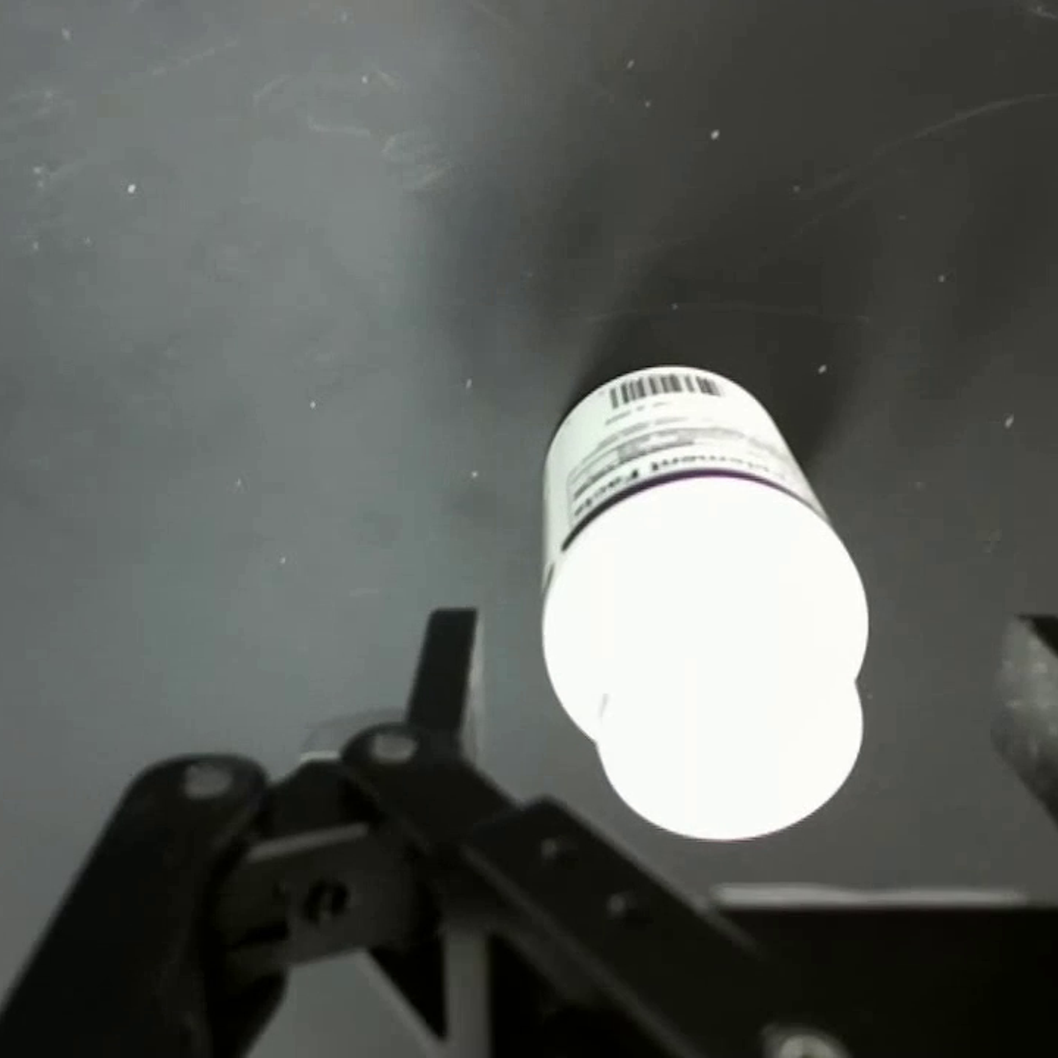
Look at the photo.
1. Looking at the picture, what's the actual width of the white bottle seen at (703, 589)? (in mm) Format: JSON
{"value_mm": 54}
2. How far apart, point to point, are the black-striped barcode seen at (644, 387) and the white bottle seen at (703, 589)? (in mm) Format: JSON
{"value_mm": 69}
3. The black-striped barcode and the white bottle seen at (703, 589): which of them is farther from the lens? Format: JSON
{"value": "black-striped barcode"}
